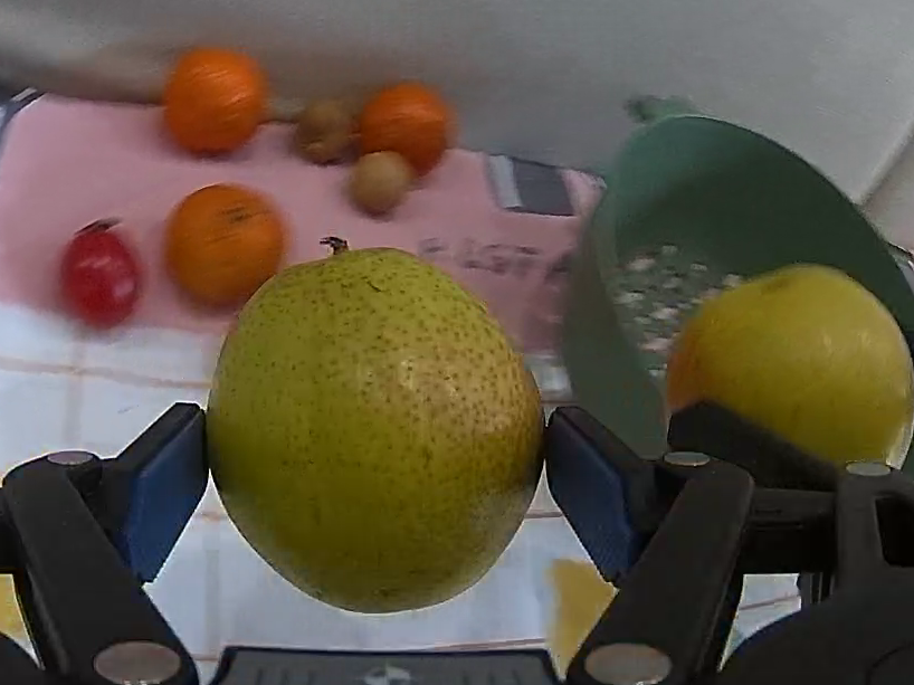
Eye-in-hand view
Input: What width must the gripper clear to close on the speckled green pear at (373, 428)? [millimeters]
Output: 57
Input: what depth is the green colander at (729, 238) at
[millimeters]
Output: 386
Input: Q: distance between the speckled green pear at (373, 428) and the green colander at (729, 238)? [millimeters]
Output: 321
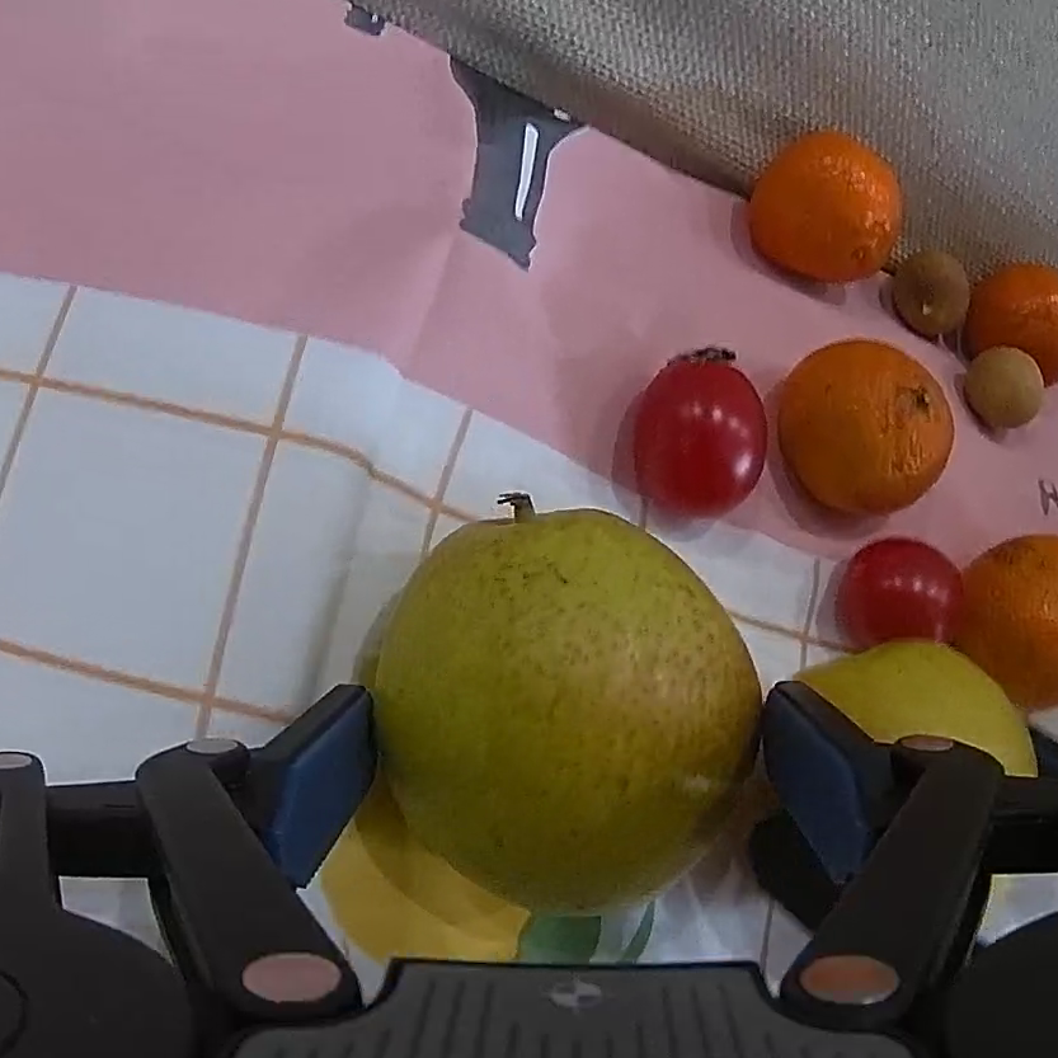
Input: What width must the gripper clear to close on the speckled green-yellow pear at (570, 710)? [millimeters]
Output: 55
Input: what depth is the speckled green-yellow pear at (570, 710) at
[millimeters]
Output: 115
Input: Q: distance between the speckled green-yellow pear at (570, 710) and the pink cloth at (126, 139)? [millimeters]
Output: 140
